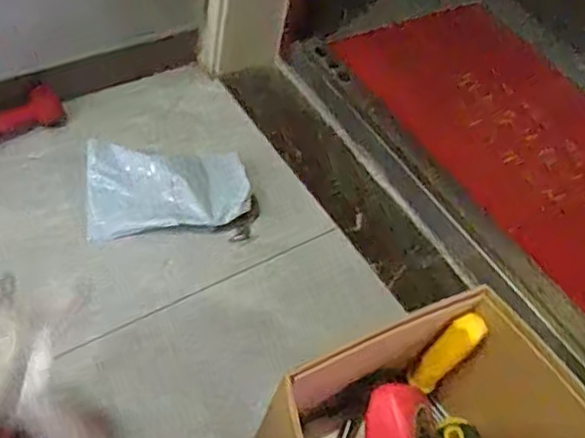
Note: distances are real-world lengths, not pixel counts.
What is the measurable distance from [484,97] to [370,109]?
1.060 ft

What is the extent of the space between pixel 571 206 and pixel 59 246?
39.15 inches

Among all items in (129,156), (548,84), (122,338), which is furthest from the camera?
(548,84)

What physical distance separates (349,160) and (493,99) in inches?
14.66

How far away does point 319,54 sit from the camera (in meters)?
1.413

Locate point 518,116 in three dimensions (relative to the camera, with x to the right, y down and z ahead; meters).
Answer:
(0.475, -0.216, 1.388)

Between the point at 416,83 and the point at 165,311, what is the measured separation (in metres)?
0.871

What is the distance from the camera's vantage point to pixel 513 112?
1.389 metres

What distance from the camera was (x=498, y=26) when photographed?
136.6 cm

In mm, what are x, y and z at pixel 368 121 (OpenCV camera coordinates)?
(148, -192, 1270)

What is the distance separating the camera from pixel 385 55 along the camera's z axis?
5.009ft

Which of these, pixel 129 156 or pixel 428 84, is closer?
pixel 129 156

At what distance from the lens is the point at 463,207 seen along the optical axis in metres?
1.244

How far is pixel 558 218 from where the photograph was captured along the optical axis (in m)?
1.356

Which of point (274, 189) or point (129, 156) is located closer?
point (129, 156)

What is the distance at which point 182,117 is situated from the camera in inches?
50.49

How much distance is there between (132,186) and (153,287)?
0.572ft

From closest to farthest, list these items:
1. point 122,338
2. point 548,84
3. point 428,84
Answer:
point 122,338
point 548,84
point 428,84

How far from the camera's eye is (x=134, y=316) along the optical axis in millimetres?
964

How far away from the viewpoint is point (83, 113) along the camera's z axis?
1.228 metres

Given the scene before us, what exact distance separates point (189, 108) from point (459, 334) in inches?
39.73

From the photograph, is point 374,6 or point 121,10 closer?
point 121,10

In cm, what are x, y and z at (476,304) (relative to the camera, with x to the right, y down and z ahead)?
(10.3, 4.8, 36.8)
